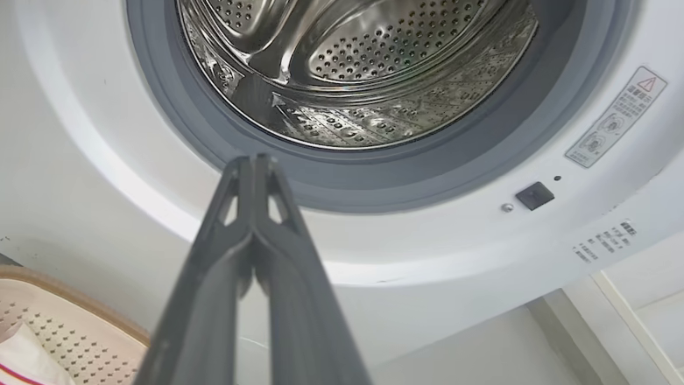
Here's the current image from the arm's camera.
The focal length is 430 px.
Operator: From where this photo was taken, how far away is the point at (356, 45)? Answer in mm. A rough figure will do.
Robot: 710
Operator: Between the point at (88, 68) and the point at (147, 195), what's closest to the camera?
Robot: point at (88, 68)
Operator: the point at (582, 133) vs the point at (113, 47), which is further away
Robot: point at (582, 133)
